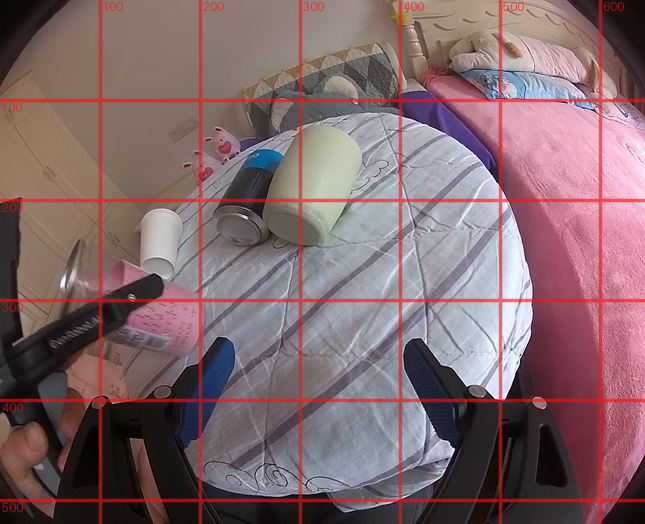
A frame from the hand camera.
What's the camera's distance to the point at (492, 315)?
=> about 13.4 centimetres
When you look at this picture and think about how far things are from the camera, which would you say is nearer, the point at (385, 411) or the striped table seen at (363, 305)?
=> the point at (385, 411)
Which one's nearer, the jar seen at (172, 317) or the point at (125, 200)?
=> the jar seen at (172, 317)
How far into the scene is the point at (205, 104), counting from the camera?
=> about 102.7 centimetres
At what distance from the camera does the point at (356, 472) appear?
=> about 11.5 centimetres
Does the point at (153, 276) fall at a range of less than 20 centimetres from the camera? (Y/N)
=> Y
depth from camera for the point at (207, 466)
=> about 14.7 centimetres
